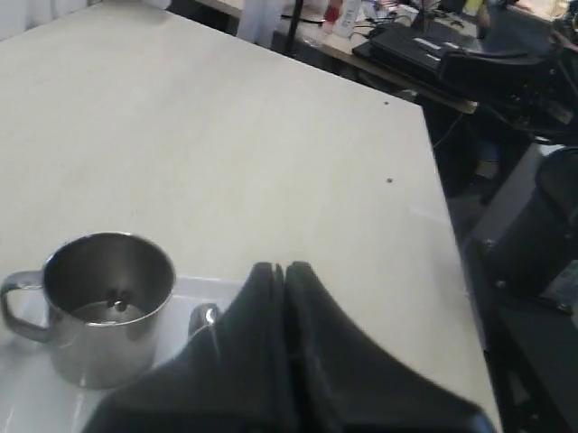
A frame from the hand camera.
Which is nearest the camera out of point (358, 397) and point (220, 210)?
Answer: Point (358, 397), I think.
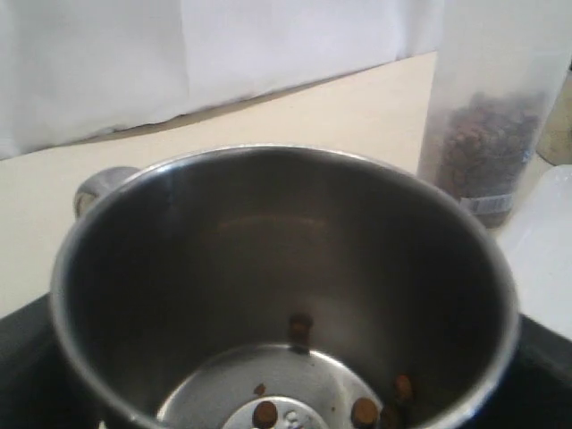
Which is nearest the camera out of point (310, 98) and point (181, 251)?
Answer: Point (181, 251), I think.
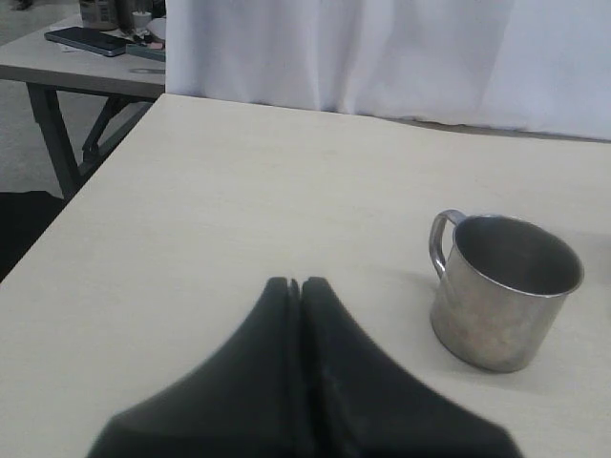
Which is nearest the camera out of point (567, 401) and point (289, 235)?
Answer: Point (567, 401), I think.
